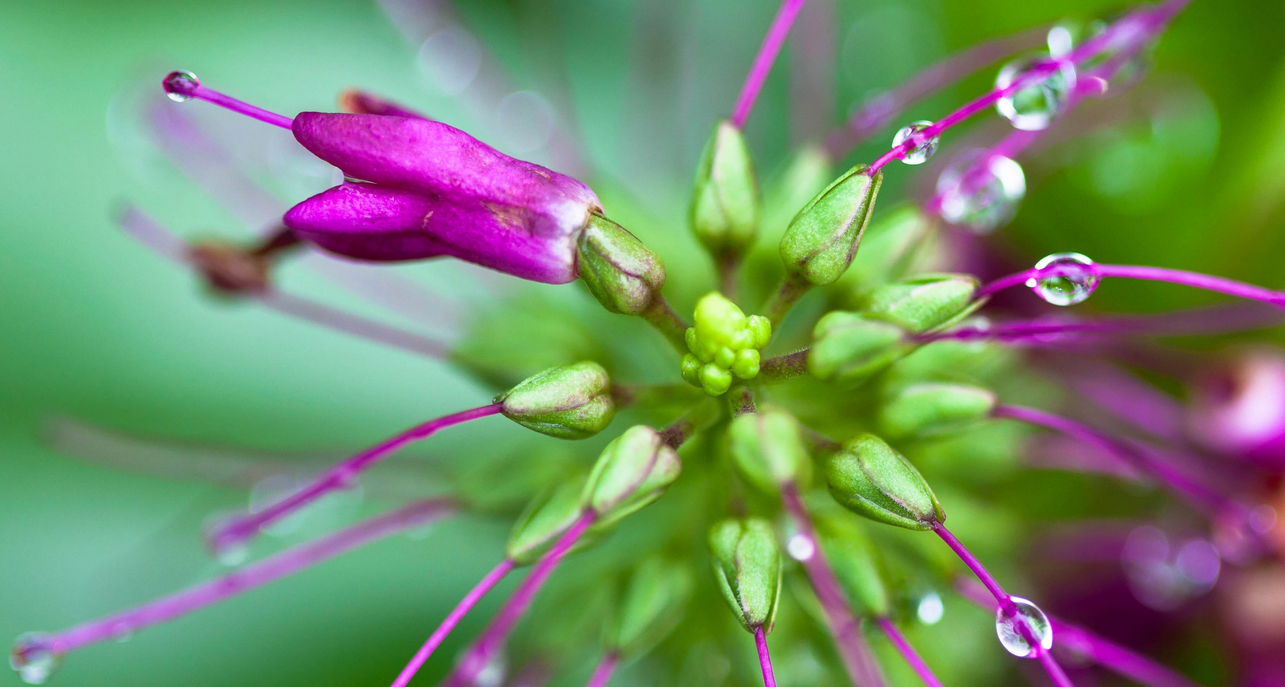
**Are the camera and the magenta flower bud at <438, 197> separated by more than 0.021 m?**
Yes

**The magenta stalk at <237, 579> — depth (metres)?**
0.05 m

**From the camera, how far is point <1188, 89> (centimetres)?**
6 cm

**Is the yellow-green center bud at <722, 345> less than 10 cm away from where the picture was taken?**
Yes

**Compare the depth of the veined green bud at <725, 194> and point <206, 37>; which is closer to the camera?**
The veined green bud at <725, 194>

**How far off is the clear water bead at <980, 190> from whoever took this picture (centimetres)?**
5 cm

